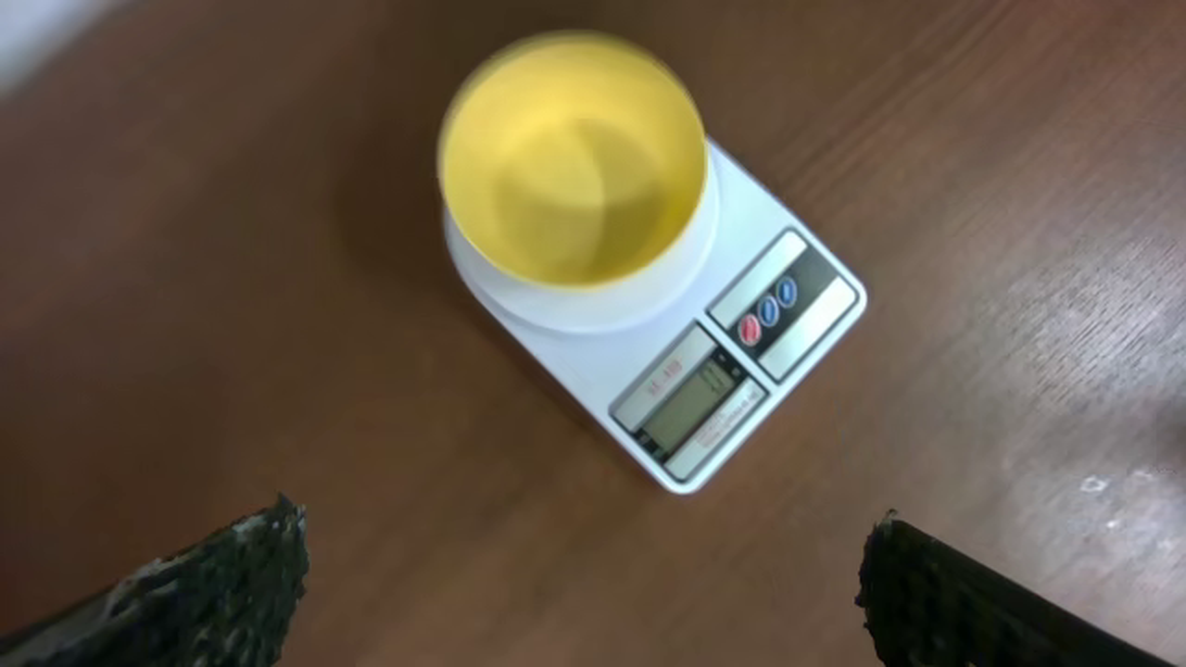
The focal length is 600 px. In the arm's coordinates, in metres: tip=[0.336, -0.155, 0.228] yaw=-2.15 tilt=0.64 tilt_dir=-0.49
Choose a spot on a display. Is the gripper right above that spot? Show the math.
Display: at (706, 388)
Going straight down, the gripper lands at: (617, 473)
Gap right in the image: about 0.048 m
Gap up in the image: about 0.046 m
Image right, in the arm's axes = (cos(yaw), sin(yaw)) = (cos(-2.15), sin(-2.15)) = (-0.547, -0.837)
Image up, in the arm's axes = (-sin(yaw), cos(yaw)) = (0.837, -0.547)
Move = gap right * image right + gap up * image up = 0.048 * (-0.547, -0.837) + 0.046 * (0.837, -0.547) = (0.012, -0.065) m
Target = tip + move = (0.336, -0.155) + (0.012, -0.065) = (0.348, -0.220) m
Length of the move = sqrt(0.012^2 + (-0.065)^2) = 0.066 m
Lined up (within 0.02 m)? 0.066 >= 0.02, so no
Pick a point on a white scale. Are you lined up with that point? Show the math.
White scale: at (681, 349)
Going straight down, the gripper lands at: (617, 473)
Gap right in the image: about 0.034 m
Gap up in the image: about 0.065 m
Image right, in the arm's axes = (cos(yaw), sin(yaw)) = (cos(-2.15), sin(-2.15)) = (-0.547, -0.837)
Image up, in the arm's axes = (-sin(yaw), cos(yaw)) = (0.837, -0.547)
Move = gap right * image right + gap up * image up = 0.034 * (-0.547, -0.837) + 0.065 * (0.837, -0.547) = (0.036, -0.064) m
Target = tip + move = (0.336, -0.155) + (0.036, -0.064) = (0.372, -0.219) m
Length of the move = sqrt(0.036^2 + (-0.064)^2) = 0.073 m
Lined up (within 0.02 m)? 0.073 >= 0.02, so no
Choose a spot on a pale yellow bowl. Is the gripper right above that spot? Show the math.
Pale yellow bowl: at (569, 151)
Going straight down, the gripper lands at: (617, 473)
Gap right in the image: about -0.024 m
Gap up in the image: about 0.167 m
Image right, in the arm's axes = (cos(yaw), sin(yaw)) = (cos(-2.15), sin(-2.15)) = (-0.547, -0.837)
Image up, in the arm's axes = (-sin(yaw), cos(yaw)) = (0.837, -0.547)
Move = gap right * image right + gap up * image up = -0.024 * (-0.547, -0.837) + 0.167 * (0.837, -0.547) = (0.153, -0.071) m
Target = tip + move = (0.336, -0.155) + (0.153, -0.071) = (0.489, -0.226) m
Length of the move = sqrt(0.153^2 + (-0.071)^2) = 0.169 m
Lined up (within 0.02 m)? 0.169 >= 0.02, so no
